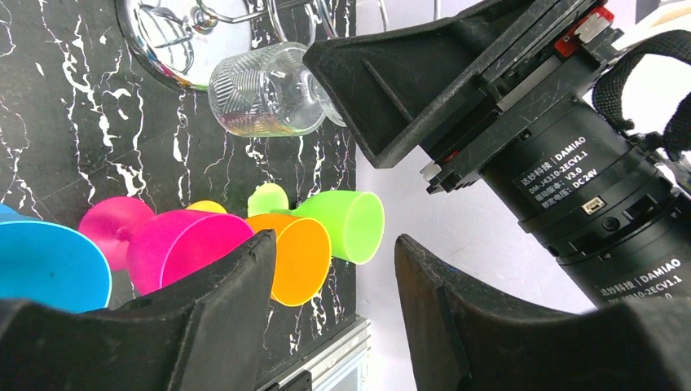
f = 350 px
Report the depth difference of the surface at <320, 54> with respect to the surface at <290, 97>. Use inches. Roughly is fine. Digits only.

-3

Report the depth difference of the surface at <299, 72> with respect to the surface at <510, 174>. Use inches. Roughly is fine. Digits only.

3

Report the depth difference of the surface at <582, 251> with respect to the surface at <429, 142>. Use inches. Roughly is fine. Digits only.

-1

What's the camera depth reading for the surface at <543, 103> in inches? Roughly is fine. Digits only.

5

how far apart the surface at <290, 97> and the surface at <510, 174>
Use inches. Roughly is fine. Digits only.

6

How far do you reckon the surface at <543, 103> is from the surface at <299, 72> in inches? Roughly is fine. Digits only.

6

